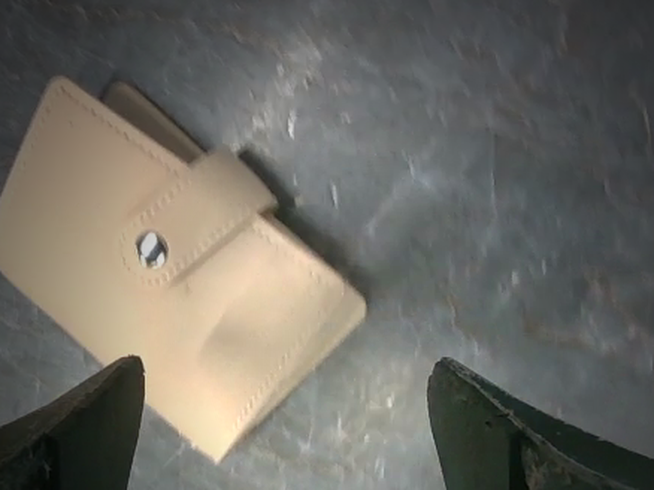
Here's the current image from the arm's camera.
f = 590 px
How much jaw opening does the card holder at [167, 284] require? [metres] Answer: 0.110 m
